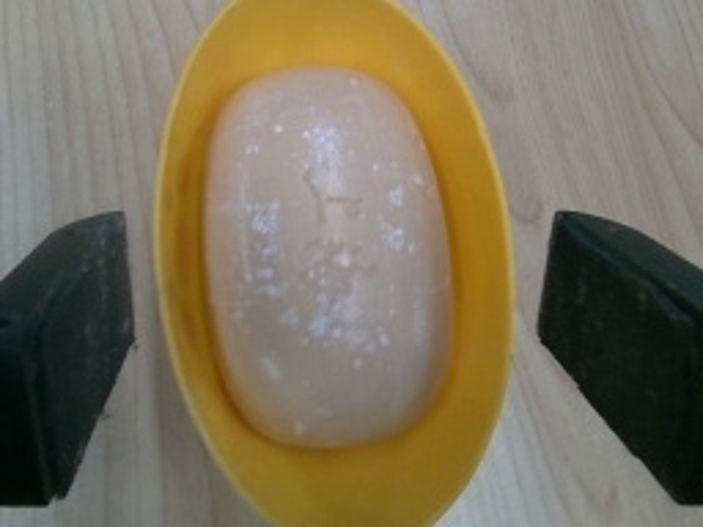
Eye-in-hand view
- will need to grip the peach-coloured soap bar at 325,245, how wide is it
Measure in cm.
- 5.3 cm
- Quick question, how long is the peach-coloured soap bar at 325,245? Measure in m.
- 0.085 m
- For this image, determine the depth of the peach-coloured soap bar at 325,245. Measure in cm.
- 12.7 cm
